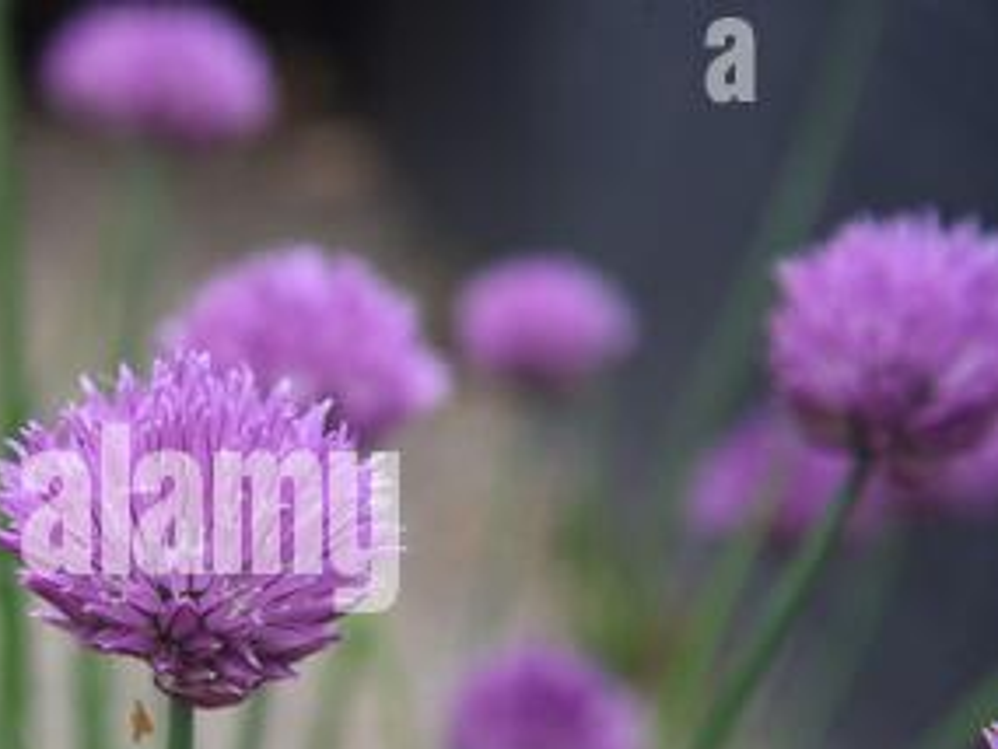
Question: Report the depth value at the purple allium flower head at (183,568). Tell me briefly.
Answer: 25.5 centimetres or so.

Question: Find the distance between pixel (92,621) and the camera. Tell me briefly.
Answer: Maybe 26.0 centimetres.

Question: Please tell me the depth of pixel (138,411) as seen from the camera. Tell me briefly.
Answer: 25.5 centimetres, roughly.

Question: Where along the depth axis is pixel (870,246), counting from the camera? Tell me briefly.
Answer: 32.7 centimetres, roughly.

